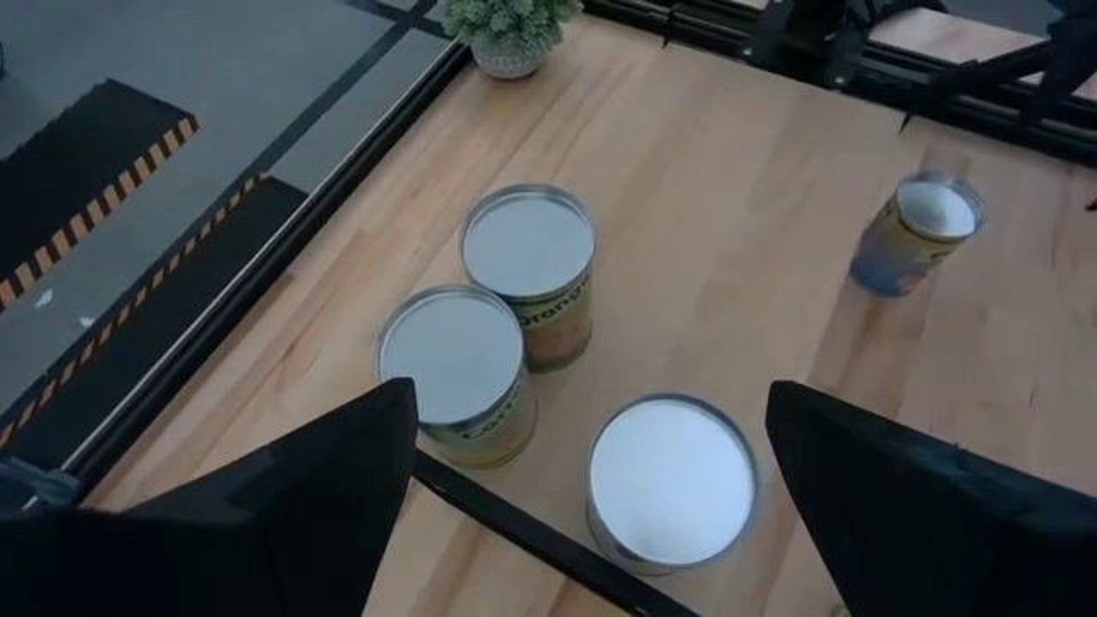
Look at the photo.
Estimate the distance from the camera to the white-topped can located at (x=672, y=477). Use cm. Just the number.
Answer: 22.1
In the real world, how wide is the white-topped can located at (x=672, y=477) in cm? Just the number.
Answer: 6.6
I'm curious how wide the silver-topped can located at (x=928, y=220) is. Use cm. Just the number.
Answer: 6.4
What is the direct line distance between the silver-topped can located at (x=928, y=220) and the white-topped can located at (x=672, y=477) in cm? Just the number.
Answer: 36.5
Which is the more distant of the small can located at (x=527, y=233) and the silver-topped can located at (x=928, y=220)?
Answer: silver-topped can
